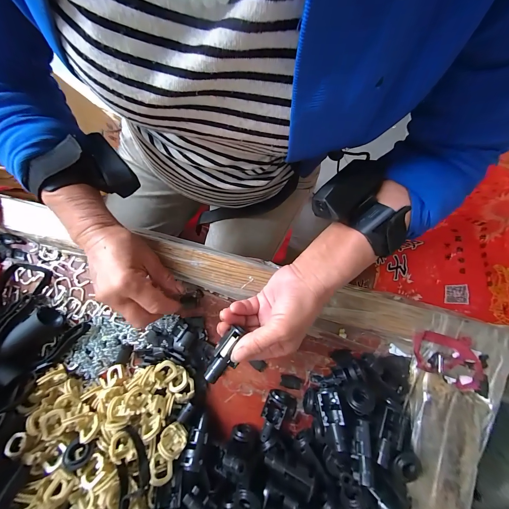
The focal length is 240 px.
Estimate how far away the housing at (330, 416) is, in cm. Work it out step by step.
Edge pixels: (325, 388), (340, 452)
Real size ~ 6.8 cm
Apparent size = sqrt((340 - 325)**2 + (452 - 388)**2) = 66 px
Distance = focal length * real size / apparent size = 240 * 6.8 / 66 = 24.7 cm
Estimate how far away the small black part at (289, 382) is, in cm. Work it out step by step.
Edge pixels: (280, 380), (302, 383)
Real size ~ 2.6 cm
Apparent size = sqrt((302 - 280)**2 + (383 - 380)**2) = 22 px
Distance = focal length * real size / apparent size = 240 * 2.6 / 22 = 28.4 cm
